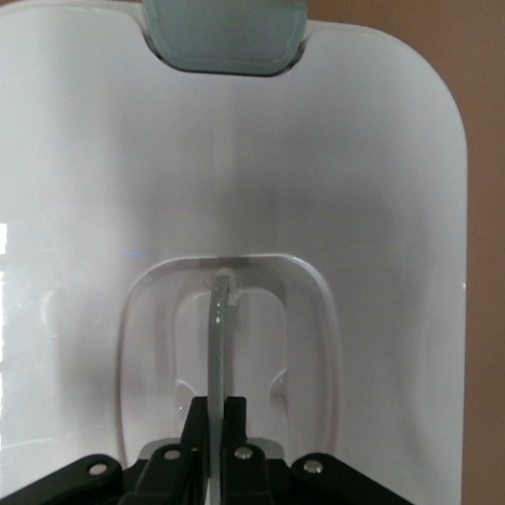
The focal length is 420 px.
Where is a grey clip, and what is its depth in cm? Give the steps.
Location: (224, 37)
Edges: (150, 37), (302, 37)
Span in pixels = 302 - 150 = 152 px
Real span ~ 6.4 cm
Depth = focal length * real span / span in pixels = 420 * 6.4 / 152 = 17.7 cm
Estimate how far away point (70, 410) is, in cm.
17.2
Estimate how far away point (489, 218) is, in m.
0.376
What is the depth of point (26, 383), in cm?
16.8
